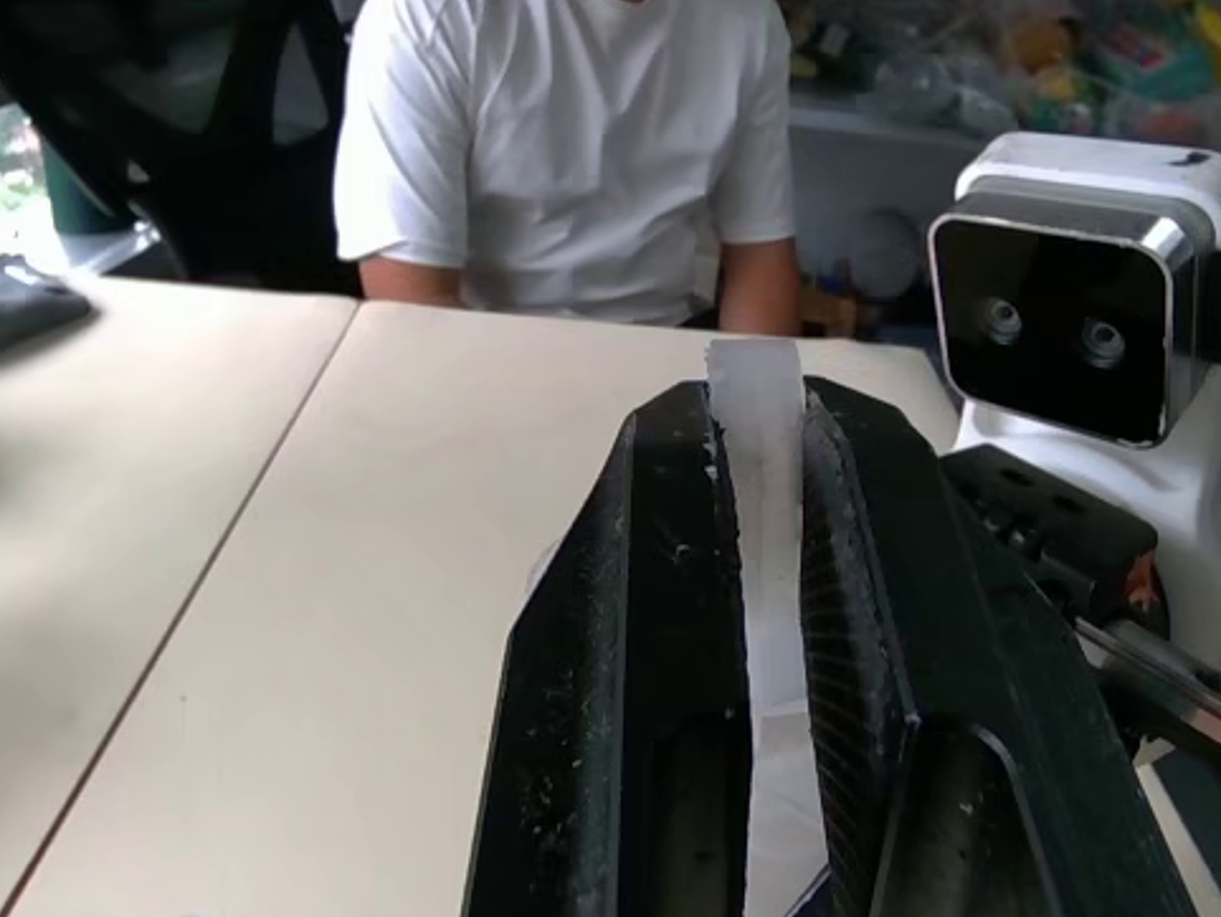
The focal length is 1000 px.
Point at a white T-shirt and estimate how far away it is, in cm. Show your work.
Position in the image: (566, 110)
Opposite edges: (351, 81), (787, 130)
Size in pixels = √((787 - 351)² + (130 - 81)²) = 439 px
Actual size ≈ 40.0 cm
Depth = focal length · actual size / size in pixels = 1000 · 40.0 / 439 = 91.1 cm
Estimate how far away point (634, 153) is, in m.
0.904
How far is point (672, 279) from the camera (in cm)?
96.8
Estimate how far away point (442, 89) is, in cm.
84.0
